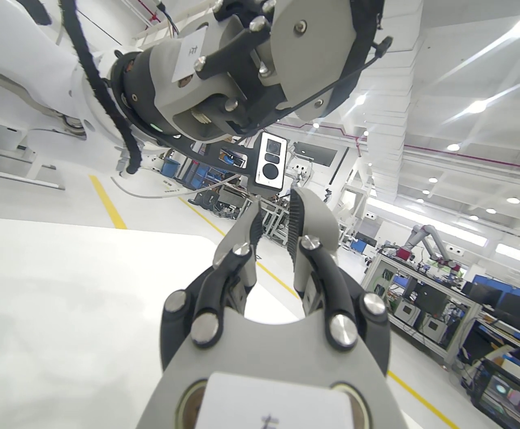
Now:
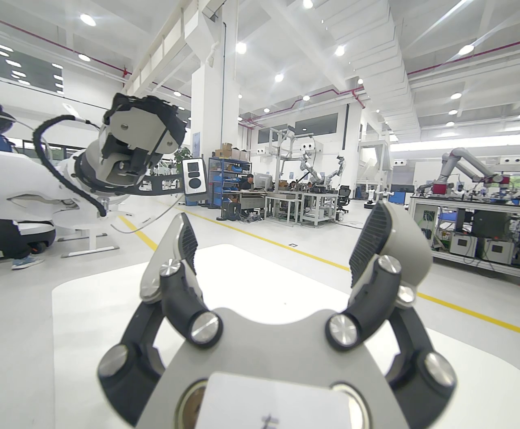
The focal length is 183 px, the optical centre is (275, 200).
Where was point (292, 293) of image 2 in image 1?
hidden
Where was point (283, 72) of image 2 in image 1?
hidden
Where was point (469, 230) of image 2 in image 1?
[414, 299]
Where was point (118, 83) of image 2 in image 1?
[141, 23]
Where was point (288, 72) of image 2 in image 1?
hidden
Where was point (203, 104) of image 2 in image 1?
hidden
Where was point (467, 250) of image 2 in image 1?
[409, 318]
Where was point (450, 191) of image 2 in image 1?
[409, 259]
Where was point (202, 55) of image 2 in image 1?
hidden
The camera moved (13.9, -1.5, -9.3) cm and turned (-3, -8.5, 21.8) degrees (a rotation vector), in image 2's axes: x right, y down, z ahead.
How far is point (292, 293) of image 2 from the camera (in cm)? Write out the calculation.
Same point in image 1: hidden, so can't triangulate
Depth by eye: about 55.3 cm
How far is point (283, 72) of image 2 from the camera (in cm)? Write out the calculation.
Same point in image 1: hidden, so can't triangulate
Depth by eye: about 532.5 cm
